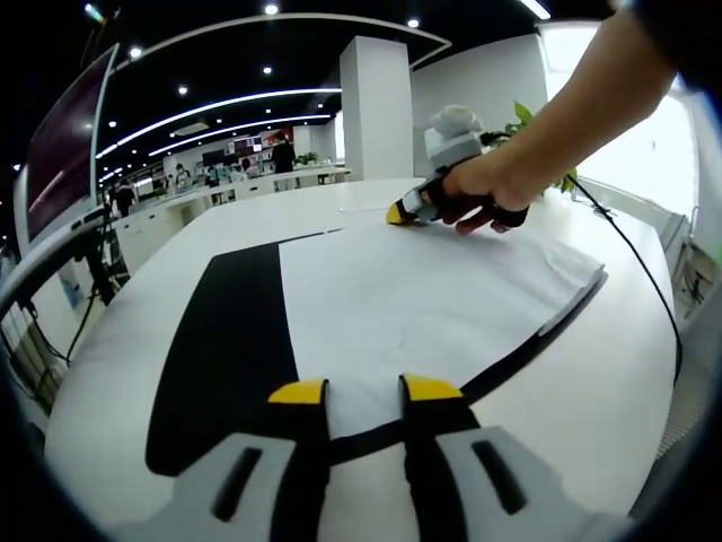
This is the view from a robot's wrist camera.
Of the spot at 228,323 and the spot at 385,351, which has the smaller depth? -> The spot at 385,351 is nearer.
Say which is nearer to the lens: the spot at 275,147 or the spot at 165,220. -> That's the spot at 165,220.
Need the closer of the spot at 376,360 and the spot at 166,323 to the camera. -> That's the spot at 376,360.
